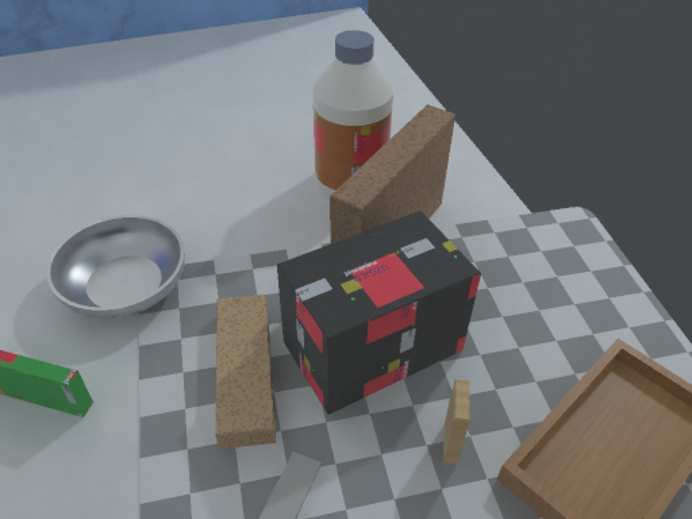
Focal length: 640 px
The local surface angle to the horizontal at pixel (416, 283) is 0°.
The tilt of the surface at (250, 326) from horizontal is 0°.
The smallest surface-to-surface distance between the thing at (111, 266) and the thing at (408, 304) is 88 millimeters.
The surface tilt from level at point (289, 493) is 0°.
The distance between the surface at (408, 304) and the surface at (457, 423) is 73 millimeters.
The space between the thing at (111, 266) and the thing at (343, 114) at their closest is 137 millimeters.
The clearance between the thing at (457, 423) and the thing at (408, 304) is 42 millimeters.
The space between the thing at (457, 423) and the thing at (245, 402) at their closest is 105 millimeters.
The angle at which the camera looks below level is 45°.
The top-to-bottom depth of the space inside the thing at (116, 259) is 24 millimeters.
